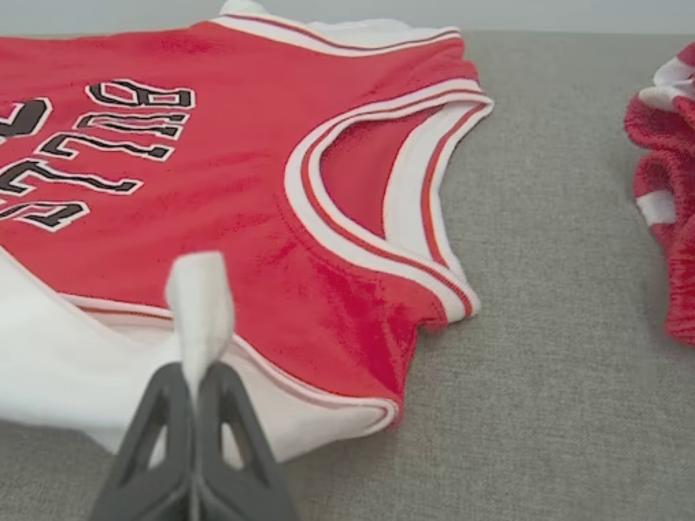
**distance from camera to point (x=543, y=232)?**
That's 10.5 in.

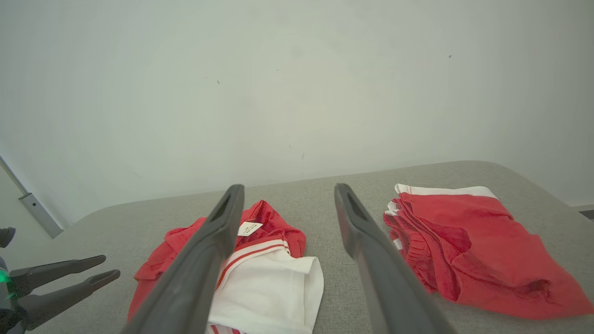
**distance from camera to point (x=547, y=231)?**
That's 11.0 in.

